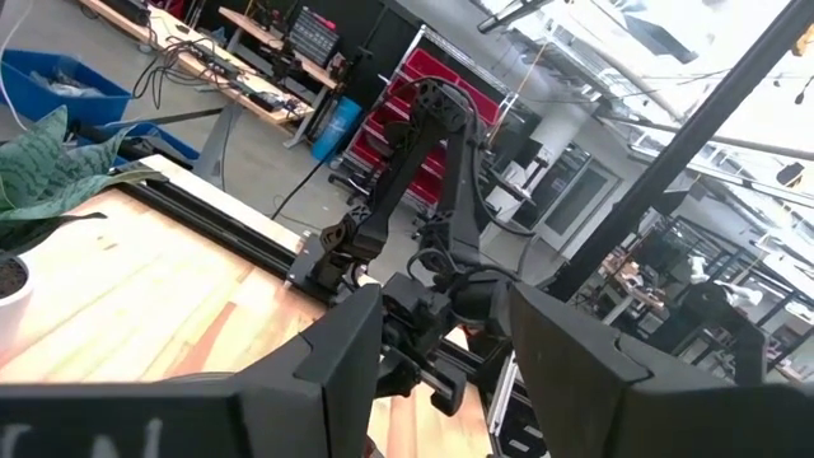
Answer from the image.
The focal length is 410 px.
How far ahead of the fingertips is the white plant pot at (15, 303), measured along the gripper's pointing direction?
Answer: The white plant pot at (15, 303) is 8 inches ahead.
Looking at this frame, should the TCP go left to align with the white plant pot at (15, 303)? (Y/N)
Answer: Y
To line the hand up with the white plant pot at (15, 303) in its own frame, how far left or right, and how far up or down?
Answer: In the gripper's own frame, pointing the fingers straight at the white plant pot at (15, 303) calls for a shift of 13 inches to the left and 4 inches down.
